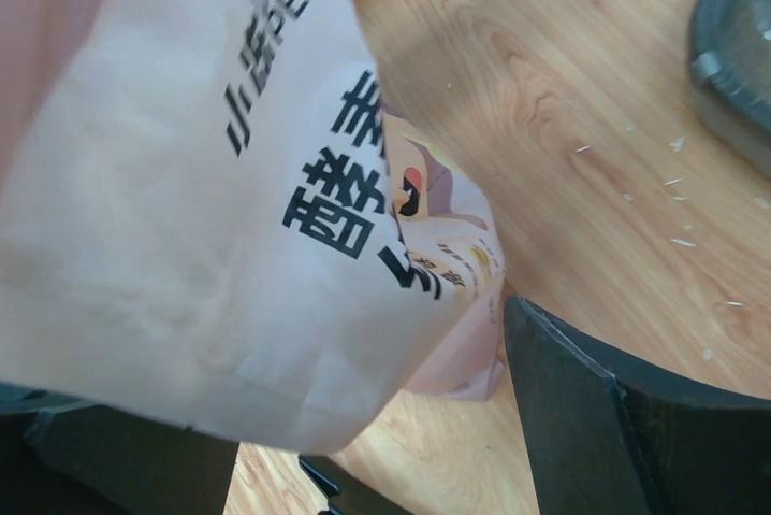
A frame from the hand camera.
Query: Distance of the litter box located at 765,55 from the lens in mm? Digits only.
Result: 214
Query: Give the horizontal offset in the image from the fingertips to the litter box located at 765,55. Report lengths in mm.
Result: right: 184
